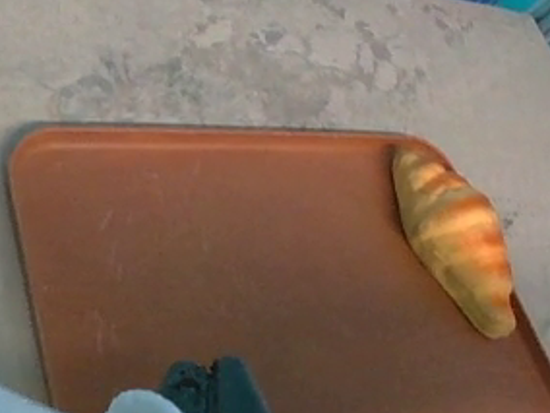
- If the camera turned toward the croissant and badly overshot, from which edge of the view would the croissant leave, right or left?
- left
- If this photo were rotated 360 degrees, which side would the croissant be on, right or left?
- right
